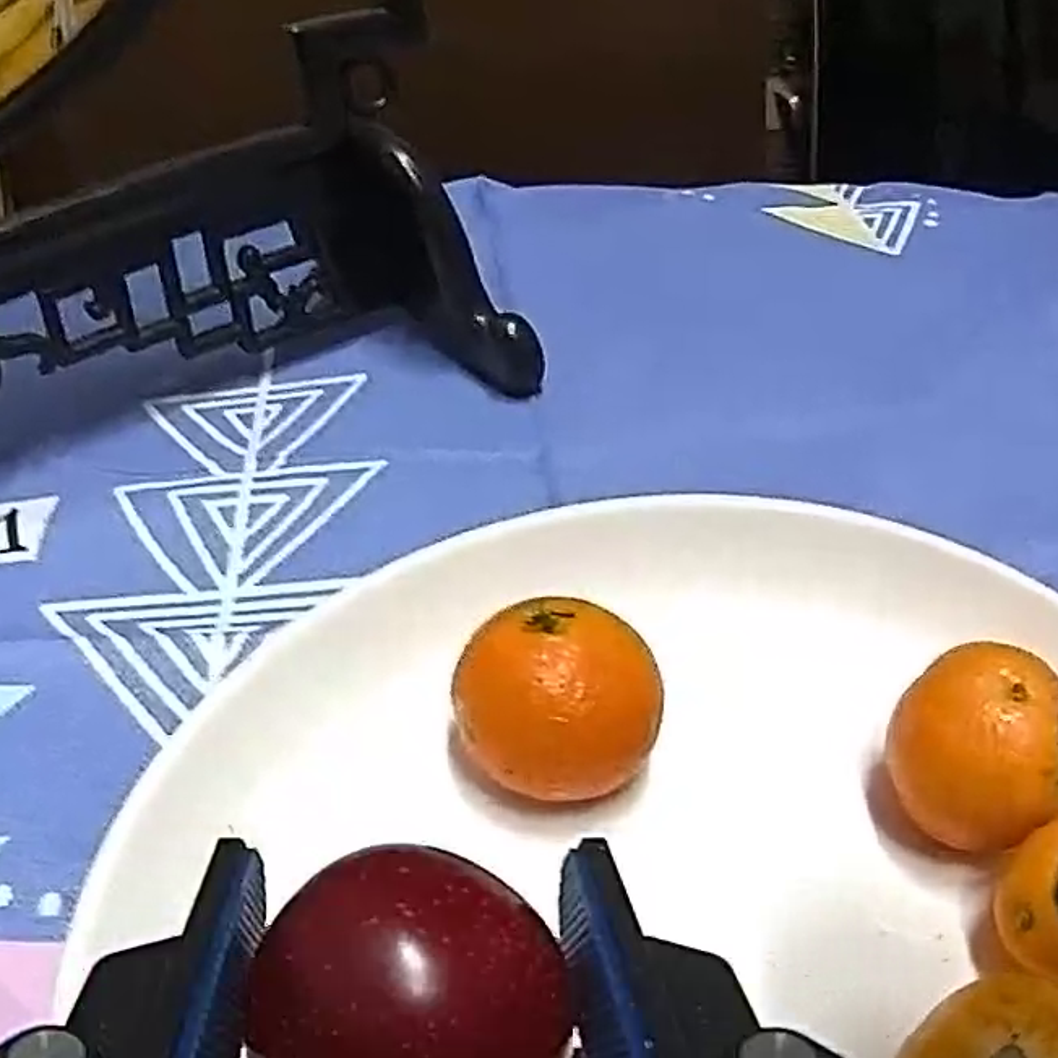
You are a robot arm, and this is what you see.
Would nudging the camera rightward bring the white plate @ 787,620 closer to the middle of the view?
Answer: yes
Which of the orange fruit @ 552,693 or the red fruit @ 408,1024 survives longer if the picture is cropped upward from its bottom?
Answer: the orange fruit
